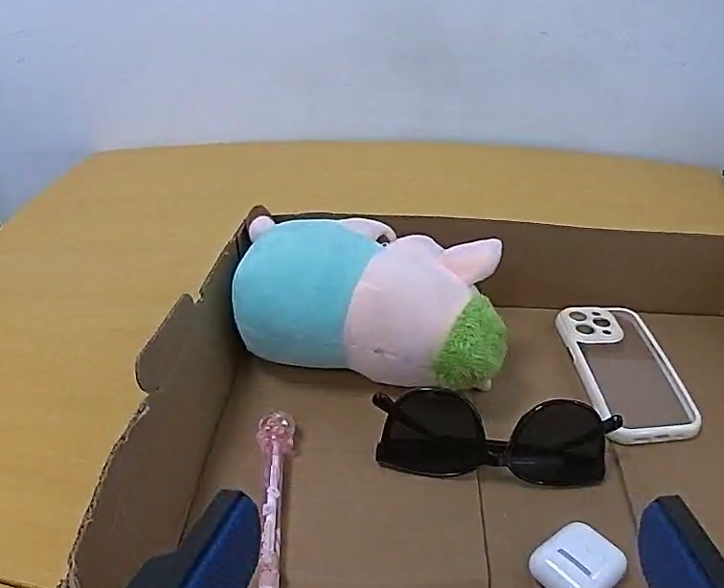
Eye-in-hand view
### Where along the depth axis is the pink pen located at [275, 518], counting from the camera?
0.301 m.

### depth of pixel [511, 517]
Somewhere near 0.307 m.

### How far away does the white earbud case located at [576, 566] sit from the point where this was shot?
Roughly 0.254 m.

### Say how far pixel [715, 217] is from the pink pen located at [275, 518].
Just about 0.688 m.

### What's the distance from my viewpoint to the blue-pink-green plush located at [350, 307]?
0.366 m, roughly.

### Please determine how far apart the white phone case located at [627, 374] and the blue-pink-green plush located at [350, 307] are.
Just about 0.209 m.

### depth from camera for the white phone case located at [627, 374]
It's about 0.396 m away.

